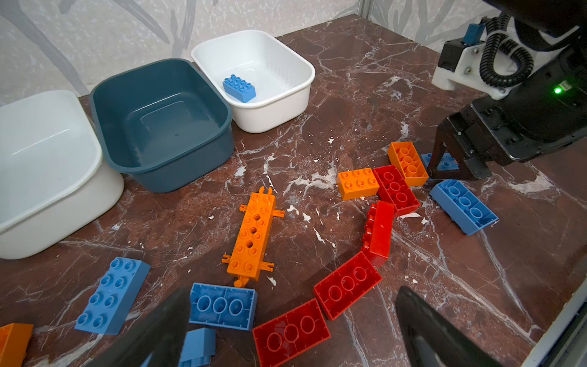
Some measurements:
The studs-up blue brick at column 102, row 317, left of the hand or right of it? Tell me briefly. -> I'm going with left.
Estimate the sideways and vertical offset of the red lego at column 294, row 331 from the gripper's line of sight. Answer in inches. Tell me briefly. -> Move the gripper 0.1 in to the right and 4.3 in down.
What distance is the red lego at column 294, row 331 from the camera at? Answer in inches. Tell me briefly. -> It's roughly 7.3 in from the lens.
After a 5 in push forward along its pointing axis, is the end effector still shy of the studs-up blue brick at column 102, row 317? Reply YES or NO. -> NO
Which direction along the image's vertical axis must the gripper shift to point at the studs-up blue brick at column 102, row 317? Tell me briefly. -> The gripper should go down.
